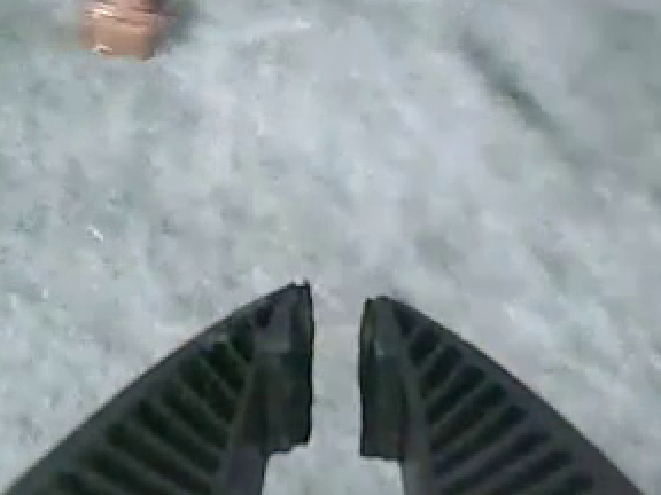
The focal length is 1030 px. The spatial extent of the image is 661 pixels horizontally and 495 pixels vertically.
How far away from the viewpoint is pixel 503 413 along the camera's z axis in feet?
0.353

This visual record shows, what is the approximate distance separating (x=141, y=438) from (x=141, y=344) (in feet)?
0.417

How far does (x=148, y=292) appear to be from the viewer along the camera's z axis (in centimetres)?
22.5

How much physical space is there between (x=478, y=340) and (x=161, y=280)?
6.8cm

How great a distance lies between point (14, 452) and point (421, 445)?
0.502 ft

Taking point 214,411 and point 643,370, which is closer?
point 214,411

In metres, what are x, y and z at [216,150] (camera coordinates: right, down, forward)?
(-0.023, -0.020, 0.216)

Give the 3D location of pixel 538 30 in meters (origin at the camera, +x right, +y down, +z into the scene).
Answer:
(0.042, -0.043, 0.202)

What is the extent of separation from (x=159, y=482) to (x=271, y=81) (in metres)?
0.125

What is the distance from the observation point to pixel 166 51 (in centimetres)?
21.2

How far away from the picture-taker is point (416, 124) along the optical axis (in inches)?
8.25

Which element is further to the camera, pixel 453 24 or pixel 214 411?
pixel 453 24

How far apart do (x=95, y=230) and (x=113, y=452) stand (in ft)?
0.418

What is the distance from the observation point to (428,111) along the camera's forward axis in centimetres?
20.9

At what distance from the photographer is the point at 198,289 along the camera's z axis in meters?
0.224

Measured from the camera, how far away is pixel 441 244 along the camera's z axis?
0.216 meters

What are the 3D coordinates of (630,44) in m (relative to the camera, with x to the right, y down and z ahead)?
(0.060, -0.041, 0.201)

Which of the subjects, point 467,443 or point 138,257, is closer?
point 467,443

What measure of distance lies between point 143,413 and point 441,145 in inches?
4.59

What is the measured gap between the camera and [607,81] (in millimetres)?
203

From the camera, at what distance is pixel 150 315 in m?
0.226
